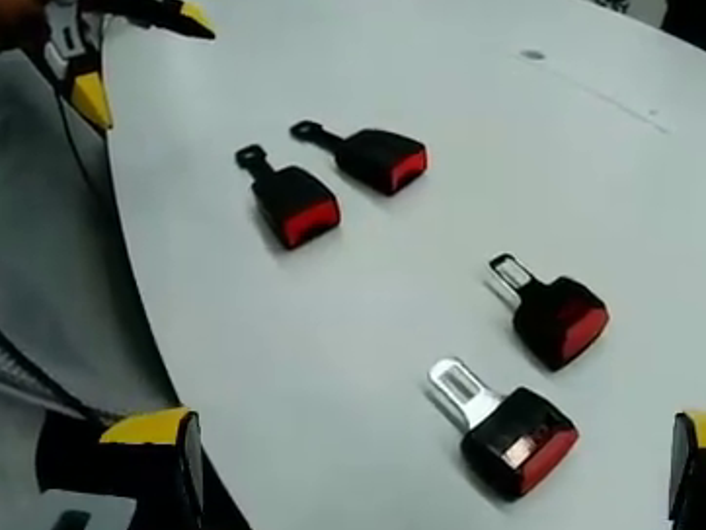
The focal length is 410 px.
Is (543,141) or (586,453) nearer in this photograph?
(586,453)

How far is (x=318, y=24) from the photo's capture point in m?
0.73

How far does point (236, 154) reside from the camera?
1.381ft

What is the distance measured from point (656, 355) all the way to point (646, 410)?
0.157 ft

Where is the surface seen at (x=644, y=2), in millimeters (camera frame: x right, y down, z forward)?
(2105, -1990, 2061)

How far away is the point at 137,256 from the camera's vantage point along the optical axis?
335mm

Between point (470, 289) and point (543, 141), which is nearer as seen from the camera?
point (470, 289)

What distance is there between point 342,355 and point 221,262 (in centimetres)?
13.2

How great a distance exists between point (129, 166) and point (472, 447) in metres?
0.45

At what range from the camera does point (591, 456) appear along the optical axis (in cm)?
19.7

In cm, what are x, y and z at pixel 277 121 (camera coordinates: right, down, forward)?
(-9.4, -16.9, 47.2)

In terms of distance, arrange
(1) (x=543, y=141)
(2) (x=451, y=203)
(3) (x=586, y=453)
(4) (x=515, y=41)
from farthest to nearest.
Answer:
(4) (x=515, y=41), (1) (x=543, y=141), (2) (x=451, y=203), (3) (x=586, y=453)

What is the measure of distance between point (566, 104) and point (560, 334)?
42.3 centimetres

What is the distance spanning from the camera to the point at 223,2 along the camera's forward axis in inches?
37.72

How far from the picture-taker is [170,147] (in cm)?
45.1

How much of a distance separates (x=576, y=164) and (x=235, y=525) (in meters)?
0.45

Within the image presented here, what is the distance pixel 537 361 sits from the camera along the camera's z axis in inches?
9.69

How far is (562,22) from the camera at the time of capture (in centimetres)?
73.1

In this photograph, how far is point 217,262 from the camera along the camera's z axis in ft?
1.07

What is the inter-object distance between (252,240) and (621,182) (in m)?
0.38

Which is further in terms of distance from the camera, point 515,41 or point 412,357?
point 515,41

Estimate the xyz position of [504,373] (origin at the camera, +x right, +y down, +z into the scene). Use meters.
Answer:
(0.094, 0.070, 0.244)

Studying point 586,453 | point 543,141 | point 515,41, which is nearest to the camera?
point 586,453
